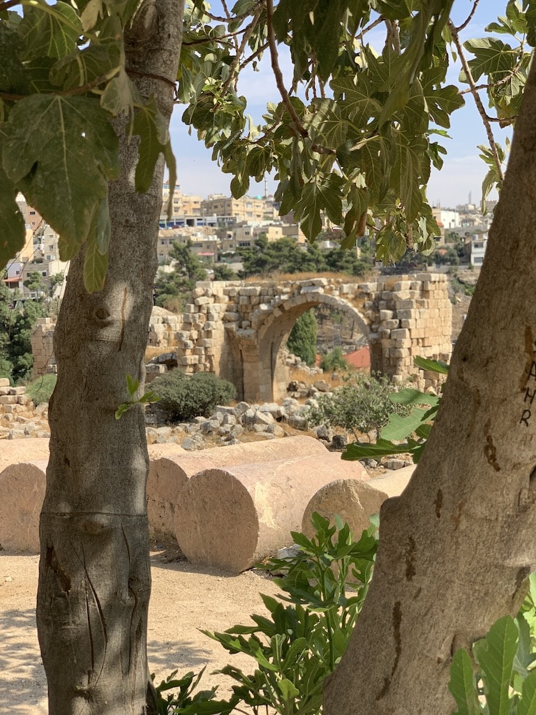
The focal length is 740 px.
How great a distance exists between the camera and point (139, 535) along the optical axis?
1.86 m

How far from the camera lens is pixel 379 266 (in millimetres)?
40062

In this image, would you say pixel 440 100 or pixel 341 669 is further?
pixel 440 100

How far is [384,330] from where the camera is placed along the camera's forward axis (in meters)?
16.4

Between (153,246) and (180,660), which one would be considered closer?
(153,246)

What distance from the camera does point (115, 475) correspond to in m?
1.81

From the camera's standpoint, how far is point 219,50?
287 cm

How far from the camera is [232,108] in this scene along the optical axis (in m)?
2.85

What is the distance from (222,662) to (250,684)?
79.7 inches

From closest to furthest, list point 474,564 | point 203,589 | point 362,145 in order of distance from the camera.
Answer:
point 474,564 < point 362,145 < point 203,589

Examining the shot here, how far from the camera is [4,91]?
88cm

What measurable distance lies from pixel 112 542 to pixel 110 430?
0.27m

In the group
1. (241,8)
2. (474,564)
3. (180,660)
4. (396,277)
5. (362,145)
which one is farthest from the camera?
(396,277)

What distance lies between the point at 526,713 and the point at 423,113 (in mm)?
1259

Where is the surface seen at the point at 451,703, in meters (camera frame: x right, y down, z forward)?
(0.27, 0.51, 1.10)

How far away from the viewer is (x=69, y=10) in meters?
1.06

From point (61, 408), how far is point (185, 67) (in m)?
1.40

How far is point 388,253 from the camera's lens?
294 centimetres

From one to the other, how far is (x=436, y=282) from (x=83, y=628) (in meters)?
15.7

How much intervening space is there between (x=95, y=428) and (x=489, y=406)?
108 cm

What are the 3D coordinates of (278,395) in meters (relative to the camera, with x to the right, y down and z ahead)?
(0.27, 0.97, 18.69)

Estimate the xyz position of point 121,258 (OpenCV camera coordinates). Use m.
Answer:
(-0.36, -0.24, 1.78)

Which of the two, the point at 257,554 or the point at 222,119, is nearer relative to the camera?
the point at 222,119
